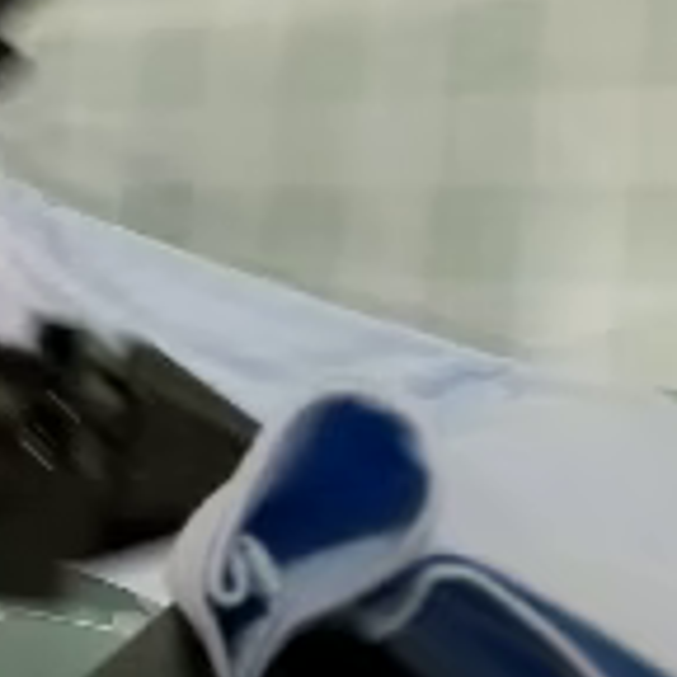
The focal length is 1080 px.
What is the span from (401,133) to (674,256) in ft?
0.418

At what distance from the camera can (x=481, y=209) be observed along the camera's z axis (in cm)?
46.9

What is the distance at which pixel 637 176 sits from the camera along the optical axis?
0.448 metres

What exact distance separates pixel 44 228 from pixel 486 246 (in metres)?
0.227

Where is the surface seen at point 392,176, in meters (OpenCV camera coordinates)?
(0.023, -0.072, 0.485)

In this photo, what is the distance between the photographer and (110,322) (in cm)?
52.2

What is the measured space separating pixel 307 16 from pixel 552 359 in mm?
196

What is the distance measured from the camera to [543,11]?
0.468m

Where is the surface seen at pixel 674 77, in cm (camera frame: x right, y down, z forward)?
(13.2, -10.3, 44.7)

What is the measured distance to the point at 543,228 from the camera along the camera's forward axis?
0.459 meters

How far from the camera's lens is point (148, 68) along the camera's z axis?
1.756 feet

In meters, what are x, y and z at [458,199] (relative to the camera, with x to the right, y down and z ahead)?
(0.051, -0.059, 0.473)

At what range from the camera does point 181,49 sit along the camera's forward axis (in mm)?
530

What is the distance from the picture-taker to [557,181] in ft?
1.507

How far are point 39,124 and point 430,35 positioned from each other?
0.682 ft

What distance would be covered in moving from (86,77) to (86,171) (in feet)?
0.161

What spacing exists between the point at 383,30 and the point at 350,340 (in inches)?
5.51

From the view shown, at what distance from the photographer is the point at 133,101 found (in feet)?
1.761
